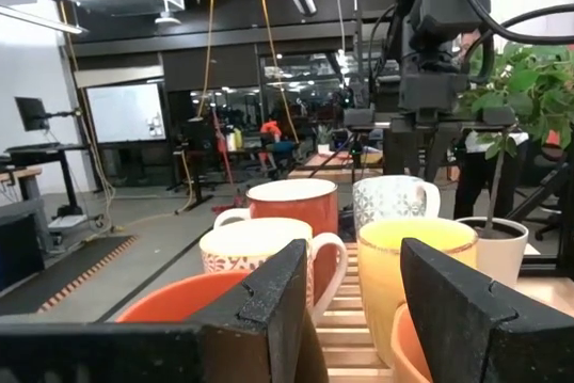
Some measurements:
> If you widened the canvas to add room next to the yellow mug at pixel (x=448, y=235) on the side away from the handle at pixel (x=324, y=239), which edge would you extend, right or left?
right
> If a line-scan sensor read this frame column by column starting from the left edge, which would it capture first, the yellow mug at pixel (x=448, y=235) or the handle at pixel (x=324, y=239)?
the handle
